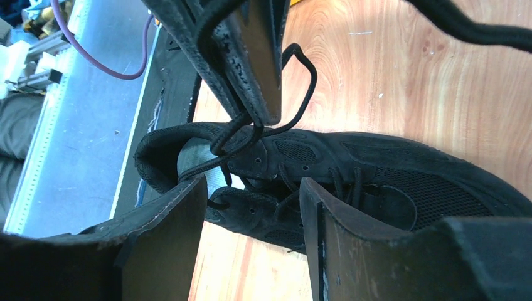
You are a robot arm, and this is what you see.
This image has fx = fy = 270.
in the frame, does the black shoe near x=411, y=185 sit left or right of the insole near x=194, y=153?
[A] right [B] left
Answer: A
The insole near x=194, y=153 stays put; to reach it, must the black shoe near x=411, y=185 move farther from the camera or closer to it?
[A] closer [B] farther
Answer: B
